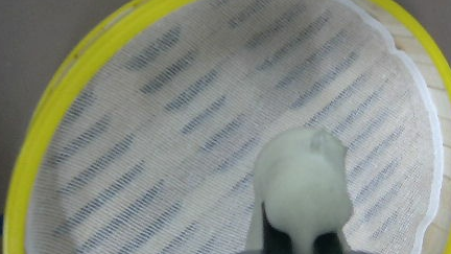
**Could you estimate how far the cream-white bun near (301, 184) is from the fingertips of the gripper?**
0.9 inches

